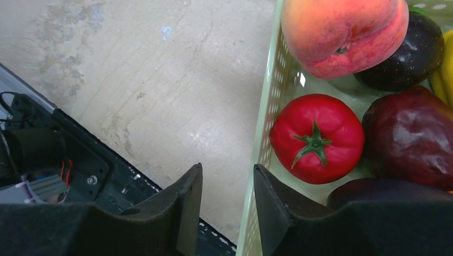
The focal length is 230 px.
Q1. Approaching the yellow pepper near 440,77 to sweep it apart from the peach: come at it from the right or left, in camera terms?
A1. left

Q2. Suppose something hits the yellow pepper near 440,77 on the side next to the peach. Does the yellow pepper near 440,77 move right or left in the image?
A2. right

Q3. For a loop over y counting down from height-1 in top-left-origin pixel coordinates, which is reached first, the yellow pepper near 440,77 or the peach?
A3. the yellow pepper

